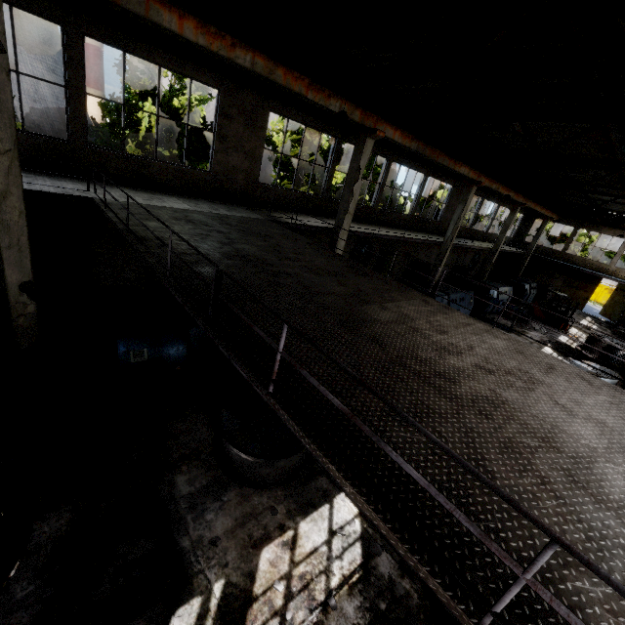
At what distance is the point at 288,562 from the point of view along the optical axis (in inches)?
204

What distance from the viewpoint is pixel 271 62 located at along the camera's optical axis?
26.9 ft

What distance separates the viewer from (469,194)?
1834 cm

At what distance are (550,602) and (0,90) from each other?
9331 millimetres

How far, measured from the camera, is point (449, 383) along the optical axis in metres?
3.54

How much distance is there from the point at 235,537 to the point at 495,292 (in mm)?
22755

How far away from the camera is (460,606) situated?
1.54 m

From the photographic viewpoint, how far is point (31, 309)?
7285mm

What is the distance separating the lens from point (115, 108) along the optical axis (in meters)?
13.5

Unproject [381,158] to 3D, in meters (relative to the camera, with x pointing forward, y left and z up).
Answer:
(31.12, -6.86, 15.32)

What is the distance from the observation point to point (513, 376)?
4.12m

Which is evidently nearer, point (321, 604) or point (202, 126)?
point (321, 604)

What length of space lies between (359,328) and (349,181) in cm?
956

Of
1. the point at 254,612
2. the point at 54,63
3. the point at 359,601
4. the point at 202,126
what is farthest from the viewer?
the point at 54,63

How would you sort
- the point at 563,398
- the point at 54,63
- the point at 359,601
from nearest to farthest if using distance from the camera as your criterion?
the point at 563,398
the point at 359,601
the point at 54,63

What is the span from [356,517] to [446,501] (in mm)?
5517

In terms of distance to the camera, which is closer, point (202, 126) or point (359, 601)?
point (359, 601)

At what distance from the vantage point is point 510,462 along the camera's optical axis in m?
2.59

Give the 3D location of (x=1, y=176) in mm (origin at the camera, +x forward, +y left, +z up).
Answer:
(6027, 5999, 2628)

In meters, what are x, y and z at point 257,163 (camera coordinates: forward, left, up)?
(12.33, 2.18, 5.88)

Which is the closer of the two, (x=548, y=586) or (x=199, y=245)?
(x=548, y=586)

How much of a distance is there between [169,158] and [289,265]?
12.3 meters

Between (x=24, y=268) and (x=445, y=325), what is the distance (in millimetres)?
8810
